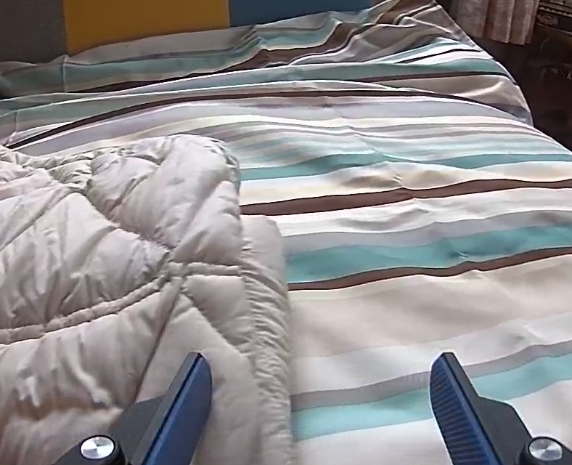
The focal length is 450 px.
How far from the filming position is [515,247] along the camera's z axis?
274 mm

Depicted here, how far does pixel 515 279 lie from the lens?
0.25 metres

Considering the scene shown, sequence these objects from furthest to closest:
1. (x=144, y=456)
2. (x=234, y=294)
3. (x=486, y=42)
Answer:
(x=486, y=42) → (x=234, y=294) → (x=144, y=456)

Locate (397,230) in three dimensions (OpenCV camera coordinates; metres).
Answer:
(0.073, -0.001, 0.288)

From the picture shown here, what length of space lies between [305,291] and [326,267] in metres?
0.02

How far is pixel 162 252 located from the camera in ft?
0.56

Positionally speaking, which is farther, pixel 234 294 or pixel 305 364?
pixel 305 364

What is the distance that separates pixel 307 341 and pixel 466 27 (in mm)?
1348

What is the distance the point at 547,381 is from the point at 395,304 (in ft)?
0.31

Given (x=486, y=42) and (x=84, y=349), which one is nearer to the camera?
(x=84, y=349)

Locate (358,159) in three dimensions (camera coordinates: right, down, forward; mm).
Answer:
(59, -61, 366)

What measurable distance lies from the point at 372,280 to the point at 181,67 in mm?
794

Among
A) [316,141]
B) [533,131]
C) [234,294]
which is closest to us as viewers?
[234,294]

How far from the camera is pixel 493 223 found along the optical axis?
11.62 inches

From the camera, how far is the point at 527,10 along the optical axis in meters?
1.16

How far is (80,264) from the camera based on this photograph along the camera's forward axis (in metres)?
0.17

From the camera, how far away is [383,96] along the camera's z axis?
0.50m

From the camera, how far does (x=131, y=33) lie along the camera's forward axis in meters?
0.90

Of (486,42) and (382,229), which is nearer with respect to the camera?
(382,229)

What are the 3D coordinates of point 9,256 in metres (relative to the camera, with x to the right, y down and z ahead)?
(-0.123, 0.009, 0.171)

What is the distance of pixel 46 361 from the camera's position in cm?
12.9

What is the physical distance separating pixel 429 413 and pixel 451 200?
0.18m

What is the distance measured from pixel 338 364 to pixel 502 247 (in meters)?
0.15
